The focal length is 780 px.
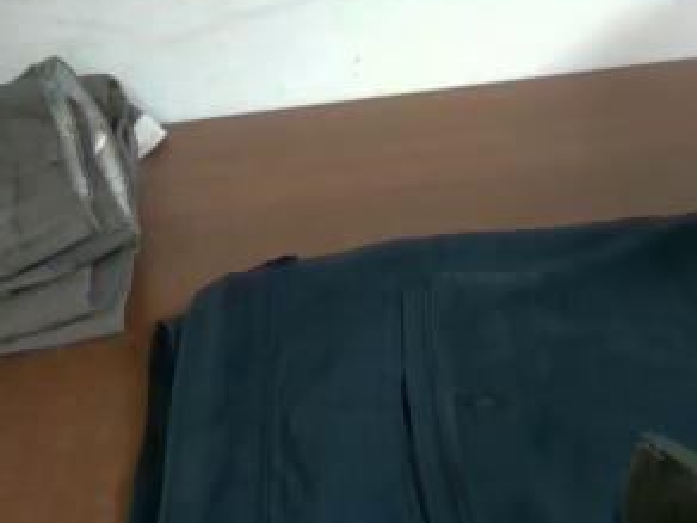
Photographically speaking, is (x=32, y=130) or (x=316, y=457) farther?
(x=32, y=130)

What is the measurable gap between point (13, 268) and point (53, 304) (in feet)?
0.089

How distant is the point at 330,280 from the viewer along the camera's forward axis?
0.374 metres

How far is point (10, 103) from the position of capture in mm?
503

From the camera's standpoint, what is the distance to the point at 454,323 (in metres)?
0.360

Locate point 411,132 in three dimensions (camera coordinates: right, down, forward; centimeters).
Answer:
(4.5, -9.6, 57.7)

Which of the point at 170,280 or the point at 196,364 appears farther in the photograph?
the point at 170,280

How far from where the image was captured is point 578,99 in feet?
2.028

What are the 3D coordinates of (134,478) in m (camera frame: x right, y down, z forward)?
(-0.088, 0.088, 0.314)

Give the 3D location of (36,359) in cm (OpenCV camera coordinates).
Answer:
(-15.7, 4.9, 37.6)

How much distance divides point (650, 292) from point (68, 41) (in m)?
0.426

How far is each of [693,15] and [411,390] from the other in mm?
487

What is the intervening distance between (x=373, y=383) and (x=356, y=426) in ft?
0.078

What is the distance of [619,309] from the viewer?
37.7cm

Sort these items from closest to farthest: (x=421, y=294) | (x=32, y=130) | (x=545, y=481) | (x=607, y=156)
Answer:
(x=545, y=481) < (x=421, y=294) < (x=32, y=130) < (x=607, y=156)

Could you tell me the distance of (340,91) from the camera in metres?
0.624

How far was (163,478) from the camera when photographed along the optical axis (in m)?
0.294

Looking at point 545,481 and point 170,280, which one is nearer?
point 545,481

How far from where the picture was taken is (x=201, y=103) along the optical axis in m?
0.603

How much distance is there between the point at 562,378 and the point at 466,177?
8.20 inches

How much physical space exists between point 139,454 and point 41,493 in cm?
4.2

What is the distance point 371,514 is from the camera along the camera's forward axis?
28.2cm

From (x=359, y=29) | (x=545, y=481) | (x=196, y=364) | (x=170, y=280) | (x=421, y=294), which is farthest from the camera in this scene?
(x=359, y=29)
